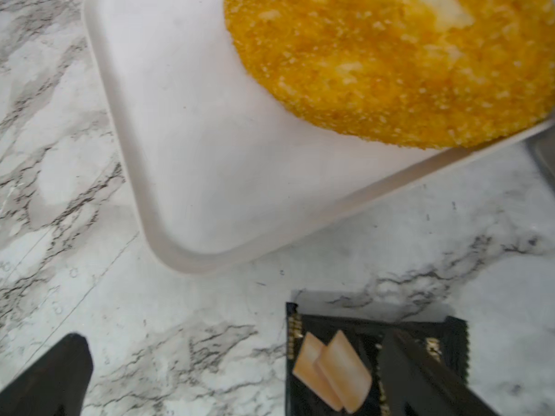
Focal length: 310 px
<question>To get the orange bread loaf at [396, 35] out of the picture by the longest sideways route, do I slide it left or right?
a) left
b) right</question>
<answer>a</answer>
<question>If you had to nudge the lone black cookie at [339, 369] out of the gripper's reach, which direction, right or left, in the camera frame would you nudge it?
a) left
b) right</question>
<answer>b</answer>
